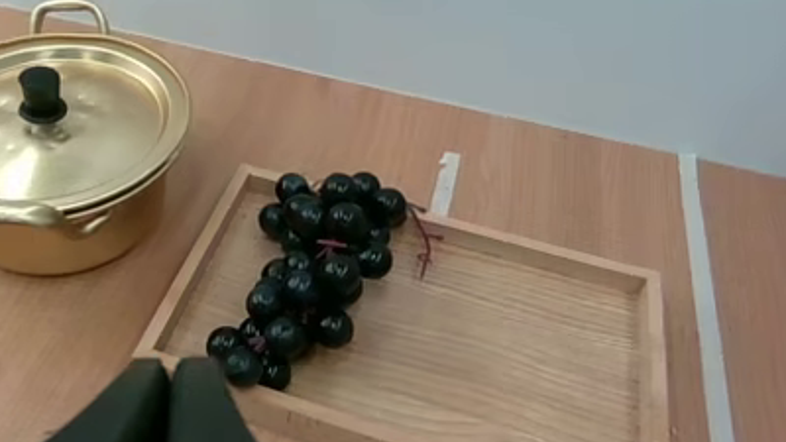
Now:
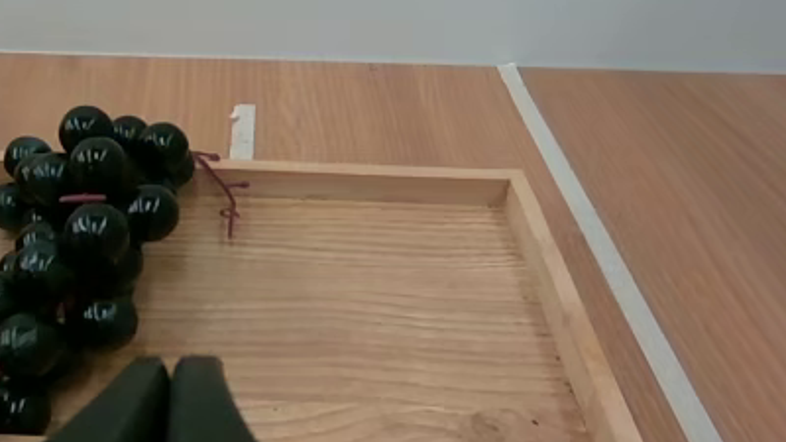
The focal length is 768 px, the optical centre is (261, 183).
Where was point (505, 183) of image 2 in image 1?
[642, 280]
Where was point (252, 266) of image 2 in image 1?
[433, 301]
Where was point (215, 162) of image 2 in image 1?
[422, 213]
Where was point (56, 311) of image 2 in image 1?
[302, 314]
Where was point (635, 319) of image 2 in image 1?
[714, 411]
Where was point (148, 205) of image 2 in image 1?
[373, 256]
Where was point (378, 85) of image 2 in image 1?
[567, 155]
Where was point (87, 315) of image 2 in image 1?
[323, 324]
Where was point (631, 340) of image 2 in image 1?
[704, 427]
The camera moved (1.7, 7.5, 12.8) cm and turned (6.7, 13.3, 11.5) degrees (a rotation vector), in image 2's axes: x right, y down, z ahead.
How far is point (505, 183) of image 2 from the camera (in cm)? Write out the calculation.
In image 1: (642, 280)
Lens distortion: small
With the camera's turn undone = (642, 280) rotated by (-6.7, -13.3, -11.5) degrees = (464, 304)
Parallax in y = 304 - 183 = 121 px
Pixels from centre = 304 - 183 = 121 px
Depth = (focal length × move down - pixels from centre × move ahead) / parallax = (768 × 7.5 - 121 × 12.8) / 121 = (5760 - 1548.8) / 121 = 4211.2 / 121 = 34.8 cm
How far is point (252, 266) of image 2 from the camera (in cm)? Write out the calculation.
In image 1: (433, 301)
Lens distortion: small
With the camera's turn undone = (433, 301) rotated by (-6.7, -13.3, -11.5) degrees = (284, 371)
Parallax in y = 371 - 266 = 105 px
Pixels from centre = 371 - 183 = 188 px
Depth = (focal length × move down - pixels from centre × move ahead) / parallax = (768 × 7.5 - 188 × 12.8) / 105 = (5760 - 2406.4) / 105 = 3353.6 / 105 = 31.9 cm
